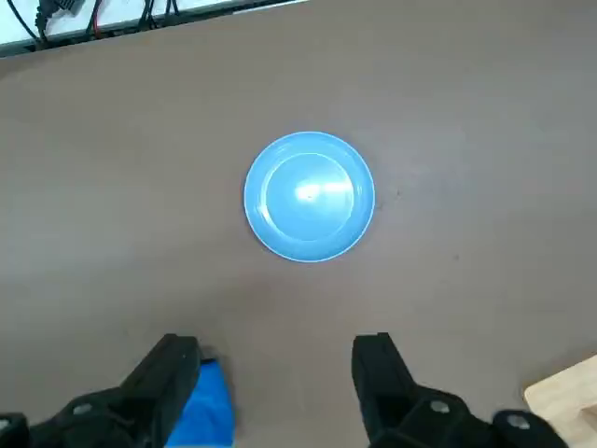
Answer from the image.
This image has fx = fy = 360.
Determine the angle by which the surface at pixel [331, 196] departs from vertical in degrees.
89

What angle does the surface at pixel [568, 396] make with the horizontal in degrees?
0

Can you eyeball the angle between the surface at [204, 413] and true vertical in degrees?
73

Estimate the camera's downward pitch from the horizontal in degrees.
87

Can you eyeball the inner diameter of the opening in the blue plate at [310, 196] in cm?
18.6

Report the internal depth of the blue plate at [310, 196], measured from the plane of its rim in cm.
1.8

